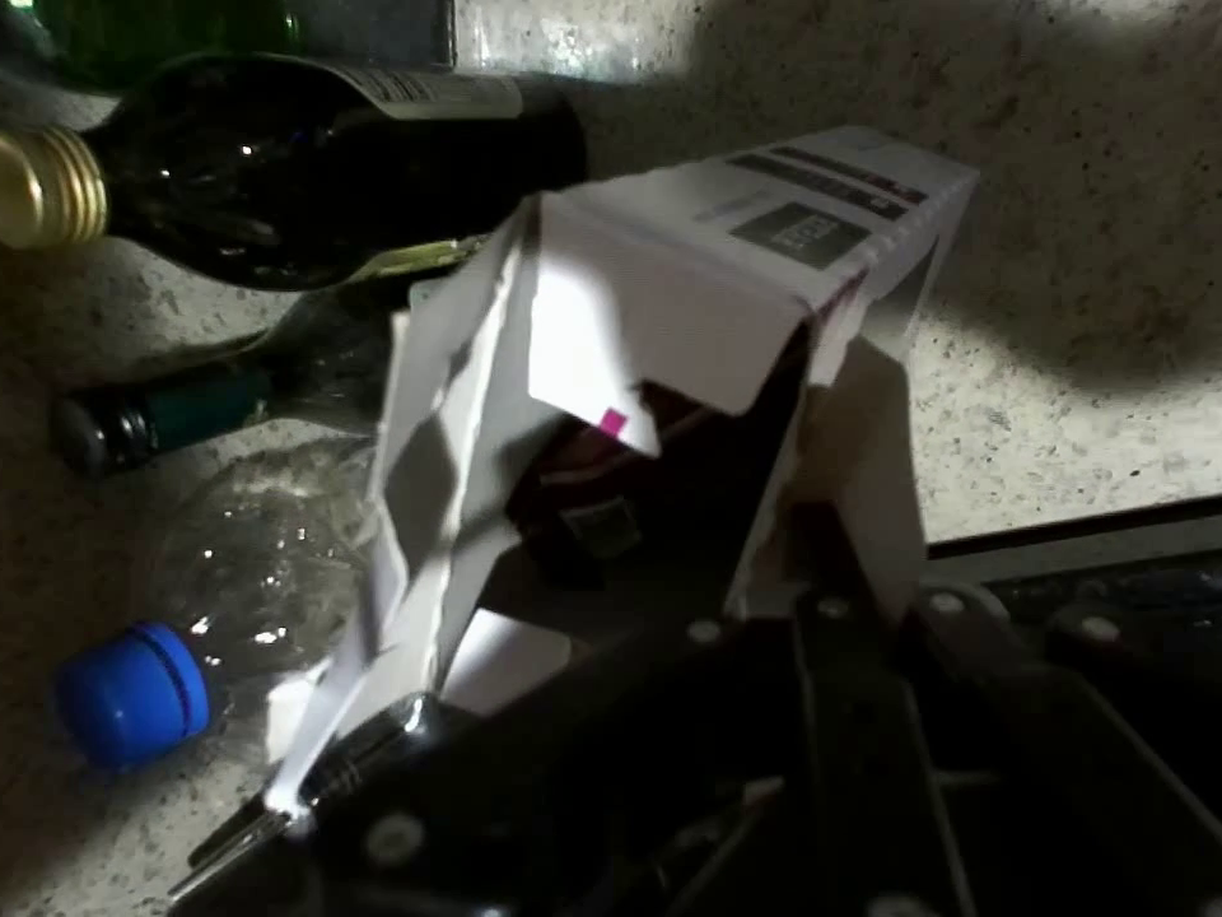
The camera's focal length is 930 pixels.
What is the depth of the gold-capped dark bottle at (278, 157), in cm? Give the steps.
True size ≈ 8.2 cm
Edges: (265, 291), (288, 57)
Size in pixels = √((288 - 265)² + (291 - 57)²) = 235 px
Distance from the camera = focal length × true size / size in pixels = 930 × 8.2 / 235 = 32.5 cm
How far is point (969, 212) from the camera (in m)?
0.381
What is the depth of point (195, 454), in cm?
38.1
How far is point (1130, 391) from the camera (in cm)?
37.0
